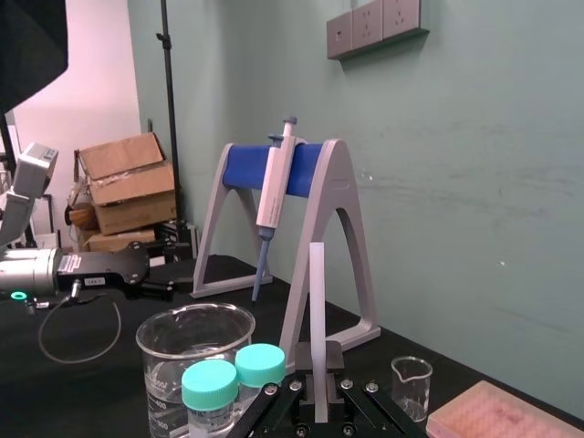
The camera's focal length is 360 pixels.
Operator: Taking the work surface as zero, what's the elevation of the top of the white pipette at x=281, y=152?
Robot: Its top is 27.0 cm up.
